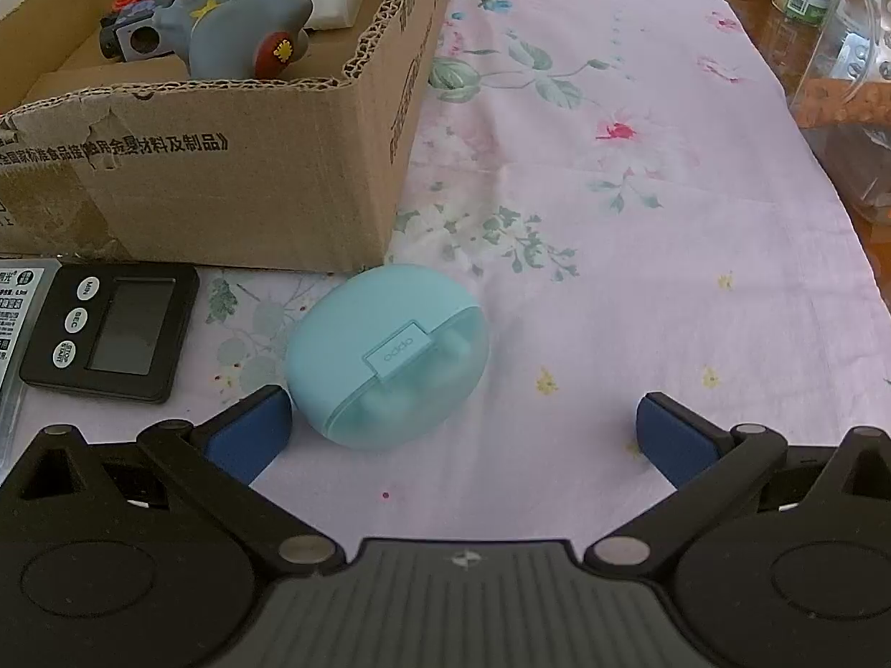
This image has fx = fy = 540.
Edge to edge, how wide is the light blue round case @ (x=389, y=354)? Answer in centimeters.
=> 5.3 cm
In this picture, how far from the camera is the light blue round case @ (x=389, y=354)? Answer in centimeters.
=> 13.2 cm
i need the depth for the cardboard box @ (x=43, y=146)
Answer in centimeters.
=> 12.4 cm
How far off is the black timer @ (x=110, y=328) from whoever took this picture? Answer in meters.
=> 0.154 m
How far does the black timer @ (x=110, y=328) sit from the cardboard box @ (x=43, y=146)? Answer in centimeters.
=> 6.6 cm
